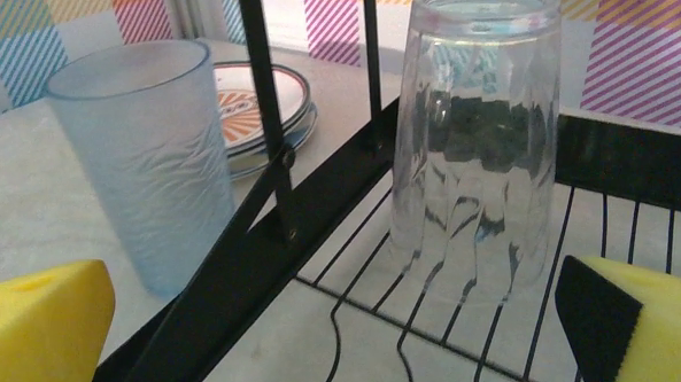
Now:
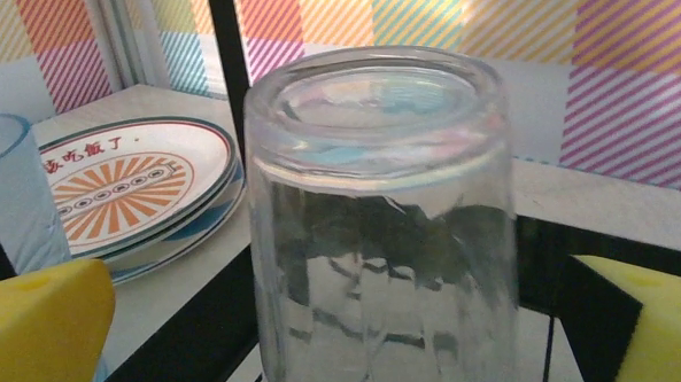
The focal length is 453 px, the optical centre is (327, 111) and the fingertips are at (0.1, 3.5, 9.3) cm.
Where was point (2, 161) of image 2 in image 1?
[194, 72]
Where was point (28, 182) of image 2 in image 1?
[208, 91]
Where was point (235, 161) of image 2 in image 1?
[311, 96]
